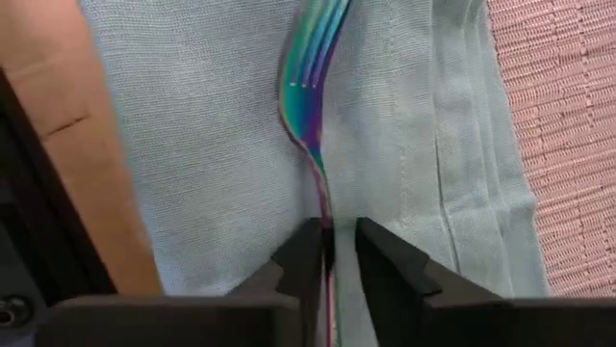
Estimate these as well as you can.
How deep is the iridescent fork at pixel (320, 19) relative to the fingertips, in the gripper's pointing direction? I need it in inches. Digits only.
0.5
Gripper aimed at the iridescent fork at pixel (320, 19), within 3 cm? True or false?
false
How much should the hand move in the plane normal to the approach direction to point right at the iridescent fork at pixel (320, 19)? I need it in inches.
0.3 left; 2.7 up
